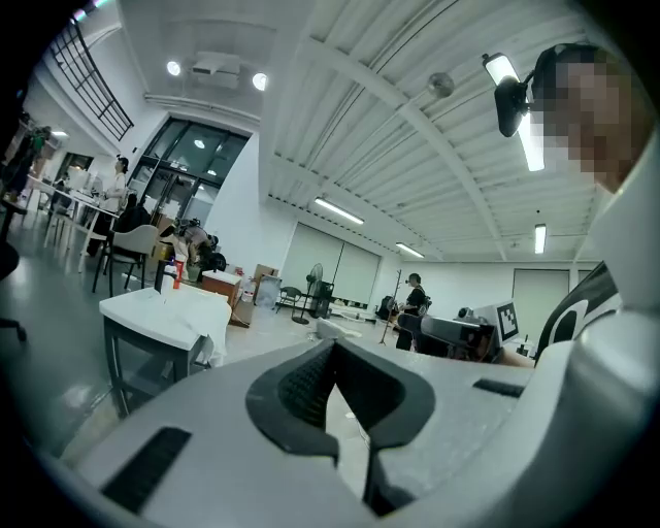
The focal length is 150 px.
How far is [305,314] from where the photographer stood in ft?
14.415

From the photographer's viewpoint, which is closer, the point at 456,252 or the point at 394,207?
the point at 394,207

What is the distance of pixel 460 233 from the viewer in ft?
10.137

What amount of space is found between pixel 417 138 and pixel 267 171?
2.531m

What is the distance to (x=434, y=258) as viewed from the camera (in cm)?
495.9

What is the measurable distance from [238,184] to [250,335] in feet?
13.510

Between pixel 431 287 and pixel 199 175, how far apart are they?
27.730 ft

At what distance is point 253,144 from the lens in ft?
13.122

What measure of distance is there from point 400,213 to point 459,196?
4.450ft

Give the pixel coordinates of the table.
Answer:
(143,306)

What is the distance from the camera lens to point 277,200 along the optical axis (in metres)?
4.380

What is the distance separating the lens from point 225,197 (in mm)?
3754

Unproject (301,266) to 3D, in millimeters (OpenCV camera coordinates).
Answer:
(-905, 140, 4759)

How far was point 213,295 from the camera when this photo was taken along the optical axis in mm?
931

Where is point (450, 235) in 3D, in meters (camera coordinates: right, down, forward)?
(3.011, -0.670, 3.371)

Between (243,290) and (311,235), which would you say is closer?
(243,290)

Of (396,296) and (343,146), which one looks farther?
(396,296)

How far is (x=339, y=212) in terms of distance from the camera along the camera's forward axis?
3.289 metres
